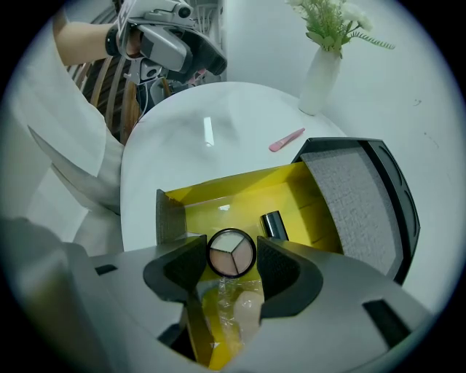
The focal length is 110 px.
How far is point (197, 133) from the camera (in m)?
0.203
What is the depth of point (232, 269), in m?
0.101
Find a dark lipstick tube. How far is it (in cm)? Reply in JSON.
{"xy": [272, 224], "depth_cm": 10.7}
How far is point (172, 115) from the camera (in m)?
0.241
